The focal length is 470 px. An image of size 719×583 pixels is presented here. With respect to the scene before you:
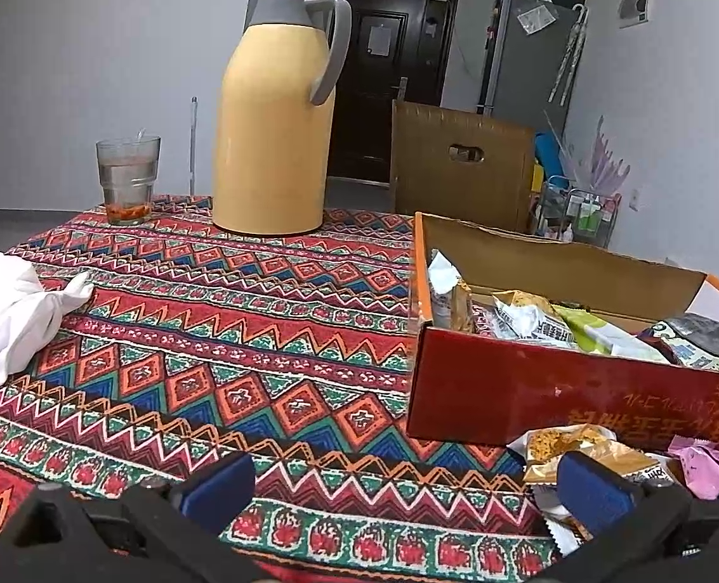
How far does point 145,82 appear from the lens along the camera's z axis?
2.459 meters

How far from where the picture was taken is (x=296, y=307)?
379 mm

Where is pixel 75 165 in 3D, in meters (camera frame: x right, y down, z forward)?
(-1.909, -0.876, 2.688)

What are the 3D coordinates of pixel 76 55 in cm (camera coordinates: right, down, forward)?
(-185.3, -155.9, 238.9)

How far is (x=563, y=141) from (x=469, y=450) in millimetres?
2981

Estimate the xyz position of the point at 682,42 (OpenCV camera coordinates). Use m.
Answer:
(1.208, -1.024, 1.342)

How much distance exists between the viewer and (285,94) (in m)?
0.478

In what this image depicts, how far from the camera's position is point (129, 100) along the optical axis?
2.509 meters

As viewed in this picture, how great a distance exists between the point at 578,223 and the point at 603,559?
2016 mm

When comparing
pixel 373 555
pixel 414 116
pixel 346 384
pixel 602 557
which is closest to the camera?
pixel 602 557

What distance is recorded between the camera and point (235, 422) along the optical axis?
24.4 cm

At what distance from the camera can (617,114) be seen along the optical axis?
1.954m

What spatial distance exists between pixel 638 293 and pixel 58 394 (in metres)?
0.505

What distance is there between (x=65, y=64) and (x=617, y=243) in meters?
3.382

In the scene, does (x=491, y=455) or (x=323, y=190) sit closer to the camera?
(x=491, y=455)

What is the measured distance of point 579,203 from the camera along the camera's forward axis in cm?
185.4

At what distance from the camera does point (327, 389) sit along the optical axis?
28.2 centimetres

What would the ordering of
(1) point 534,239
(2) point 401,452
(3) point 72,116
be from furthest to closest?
(3) point 72,116 > (1) point 534,239 > (2) point 401,452

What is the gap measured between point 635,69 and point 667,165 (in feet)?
2.103

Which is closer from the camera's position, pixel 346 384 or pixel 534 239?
pixel 346 384

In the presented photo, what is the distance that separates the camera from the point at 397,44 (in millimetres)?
4238

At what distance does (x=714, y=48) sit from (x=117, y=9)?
3056 mm

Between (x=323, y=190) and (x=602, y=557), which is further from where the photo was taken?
(x=323, y=190)
